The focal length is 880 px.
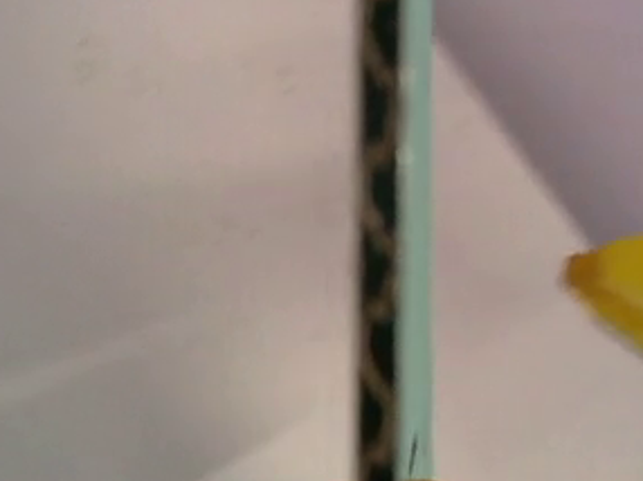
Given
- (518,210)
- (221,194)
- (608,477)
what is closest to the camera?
(221,194)

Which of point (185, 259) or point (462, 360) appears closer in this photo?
point (185, 259)

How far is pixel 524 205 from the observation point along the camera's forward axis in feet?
2.36

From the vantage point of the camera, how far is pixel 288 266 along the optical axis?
51.1 centimetres

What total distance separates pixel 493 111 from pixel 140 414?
1.696 ft

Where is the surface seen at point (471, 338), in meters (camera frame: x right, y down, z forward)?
(0.098, 0.063, 0.573)

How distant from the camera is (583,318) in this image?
67.0 centimetres

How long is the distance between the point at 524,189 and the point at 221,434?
407 mm

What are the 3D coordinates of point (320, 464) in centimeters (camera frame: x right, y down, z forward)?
(0.0, 11.1, 44.3)

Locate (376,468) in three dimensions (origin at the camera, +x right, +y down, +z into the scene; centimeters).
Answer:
(0.4, 1.6, 6.2)

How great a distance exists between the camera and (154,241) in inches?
18.12

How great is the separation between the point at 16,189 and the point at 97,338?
0.276ft

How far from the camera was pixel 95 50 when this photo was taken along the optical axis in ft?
1.70

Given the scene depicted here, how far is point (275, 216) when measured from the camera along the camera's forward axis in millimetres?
529

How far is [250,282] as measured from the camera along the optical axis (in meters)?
0.48

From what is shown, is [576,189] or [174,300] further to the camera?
[576,189]

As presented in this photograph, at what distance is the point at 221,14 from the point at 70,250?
25.6 centimetres

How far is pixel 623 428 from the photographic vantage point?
0.62 metres

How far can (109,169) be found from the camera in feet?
1.54

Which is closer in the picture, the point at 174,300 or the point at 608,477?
the point at 174,300

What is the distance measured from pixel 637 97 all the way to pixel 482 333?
0.931 ft

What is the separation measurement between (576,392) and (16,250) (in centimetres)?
38.7

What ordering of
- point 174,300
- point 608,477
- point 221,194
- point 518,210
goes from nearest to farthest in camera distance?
point 174,300, point 221,194, point 608,477, point 518,210
